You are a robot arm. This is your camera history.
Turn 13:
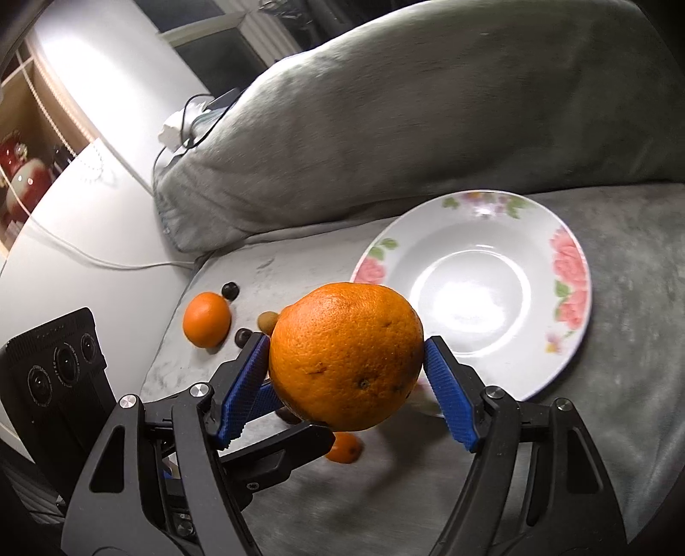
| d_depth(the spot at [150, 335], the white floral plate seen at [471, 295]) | 9 inches. |
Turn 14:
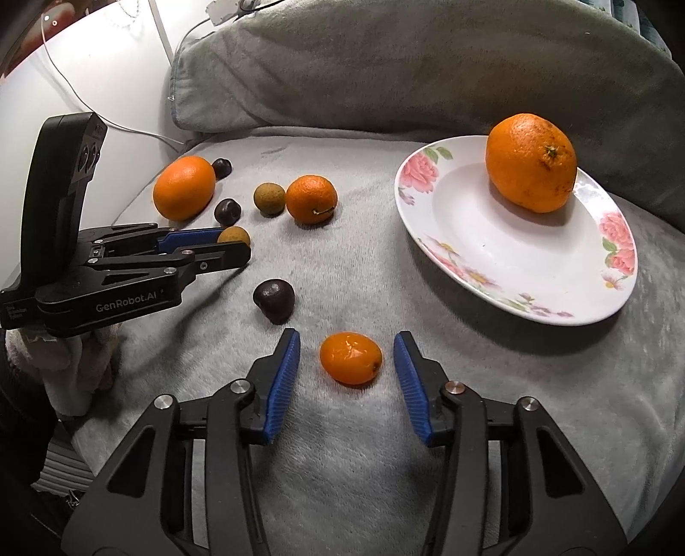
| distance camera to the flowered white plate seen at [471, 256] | 5 inches. |
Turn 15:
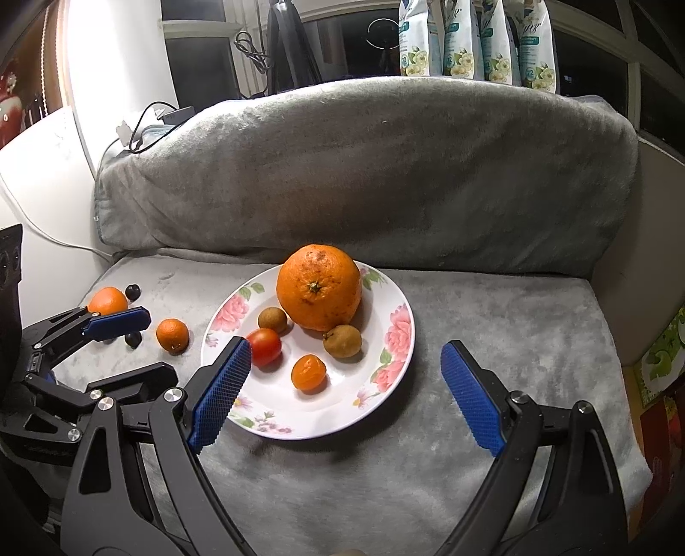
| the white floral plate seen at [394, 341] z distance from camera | 7 inches. |
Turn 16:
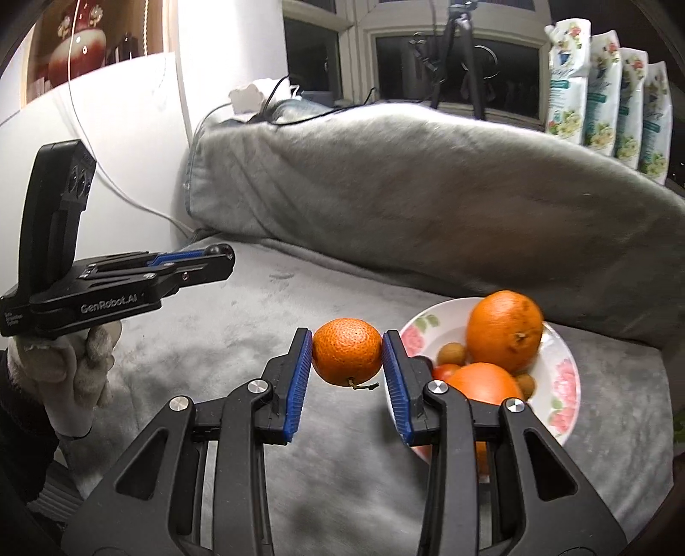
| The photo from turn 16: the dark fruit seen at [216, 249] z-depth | 7 inches. |
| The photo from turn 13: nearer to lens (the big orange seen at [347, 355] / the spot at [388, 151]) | The big orange seen at [347, 355]. |
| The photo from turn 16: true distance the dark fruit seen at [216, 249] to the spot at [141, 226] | 13 inches. |
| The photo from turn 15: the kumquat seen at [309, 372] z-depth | 7 inches. |
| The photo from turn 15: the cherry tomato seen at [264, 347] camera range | 8 inches. |
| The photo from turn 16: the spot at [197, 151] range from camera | 15 inches. |
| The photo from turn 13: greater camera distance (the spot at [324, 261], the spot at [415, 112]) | The spot at [324, 261]. |
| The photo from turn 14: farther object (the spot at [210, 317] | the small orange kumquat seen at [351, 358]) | The spot at [210, 317]. |
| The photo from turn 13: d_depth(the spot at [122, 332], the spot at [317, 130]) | 6 inches. |
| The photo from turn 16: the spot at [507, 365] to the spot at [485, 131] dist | 8 inches. |
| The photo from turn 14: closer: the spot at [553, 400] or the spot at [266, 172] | The spot at [553, 400]. |
